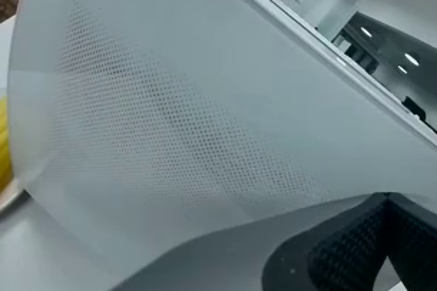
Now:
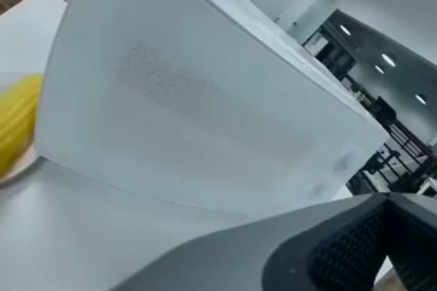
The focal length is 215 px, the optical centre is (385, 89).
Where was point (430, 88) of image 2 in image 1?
out of view
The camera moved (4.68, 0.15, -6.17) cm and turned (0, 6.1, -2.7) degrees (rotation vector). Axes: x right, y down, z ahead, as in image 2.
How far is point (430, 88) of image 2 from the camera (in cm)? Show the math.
In image 1: out of view, so can't triangulate
Estimated depth: about 554.8 cm
